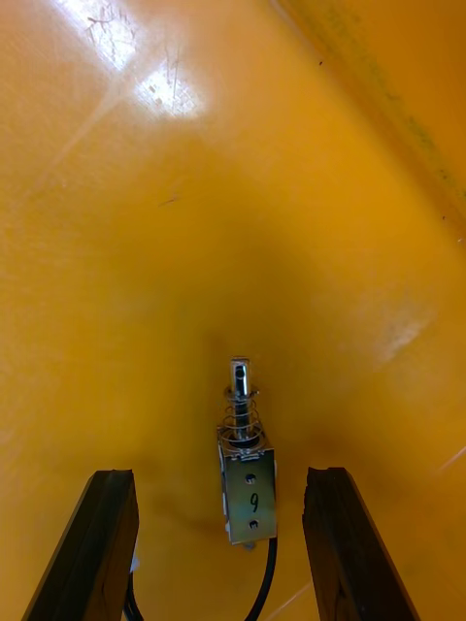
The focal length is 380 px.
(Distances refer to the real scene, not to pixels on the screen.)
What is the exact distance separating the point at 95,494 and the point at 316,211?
0.291 ft

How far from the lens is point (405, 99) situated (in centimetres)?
9.5

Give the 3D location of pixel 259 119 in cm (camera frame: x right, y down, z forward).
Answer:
(0.9, -4.4, 9.3)

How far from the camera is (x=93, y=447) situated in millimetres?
111

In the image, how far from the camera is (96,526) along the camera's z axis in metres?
0.080

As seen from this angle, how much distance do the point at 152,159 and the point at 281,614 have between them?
0.160 metres

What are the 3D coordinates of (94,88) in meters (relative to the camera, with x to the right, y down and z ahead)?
(-0.029, -0.049, 0.086)

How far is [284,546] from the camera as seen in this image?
131 mm

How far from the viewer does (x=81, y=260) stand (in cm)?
9.6

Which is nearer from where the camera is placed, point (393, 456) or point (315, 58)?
point (315, 58)

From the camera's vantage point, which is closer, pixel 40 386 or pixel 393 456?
pixel 40 386

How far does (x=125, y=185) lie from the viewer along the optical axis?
93 mm

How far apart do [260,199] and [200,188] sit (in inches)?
0.61

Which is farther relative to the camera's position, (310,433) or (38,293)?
(310,433)

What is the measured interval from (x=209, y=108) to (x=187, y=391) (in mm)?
75

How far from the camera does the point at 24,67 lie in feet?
0.274

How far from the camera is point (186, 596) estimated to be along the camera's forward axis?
13.1 centimetres

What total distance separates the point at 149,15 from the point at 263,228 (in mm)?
54

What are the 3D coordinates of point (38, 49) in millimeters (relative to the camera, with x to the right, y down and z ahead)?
(-41, -55, 83)

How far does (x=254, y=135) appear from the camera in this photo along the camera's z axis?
93mm

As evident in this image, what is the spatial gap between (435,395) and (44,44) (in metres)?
0.143
